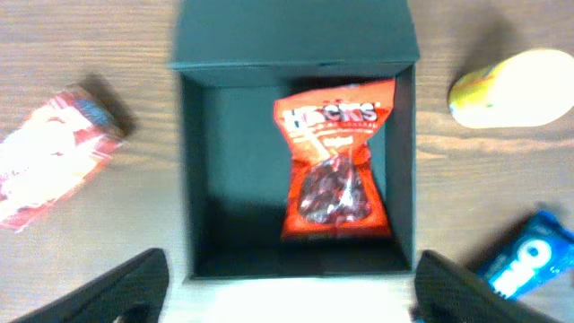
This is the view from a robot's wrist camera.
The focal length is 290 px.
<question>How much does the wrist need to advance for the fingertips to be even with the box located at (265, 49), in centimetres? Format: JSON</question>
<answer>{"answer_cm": 17.9}</answer>
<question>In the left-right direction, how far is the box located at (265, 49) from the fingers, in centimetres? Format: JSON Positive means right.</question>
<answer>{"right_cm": -1.9}</answer>
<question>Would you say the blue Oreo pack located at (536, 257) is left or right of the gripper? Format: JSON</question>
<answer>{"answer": "right"}</answer>
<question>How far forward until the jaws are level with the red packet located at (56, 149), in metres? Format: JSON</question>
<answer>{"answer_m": 0.183}</answer>
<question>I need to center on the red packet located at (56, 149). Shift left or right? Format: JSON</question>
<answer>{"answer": "left"}</answer>
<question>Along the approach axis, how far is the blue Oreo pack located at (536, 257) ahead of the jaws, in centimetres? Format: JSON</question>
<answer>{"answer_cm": 14.1}</answer>
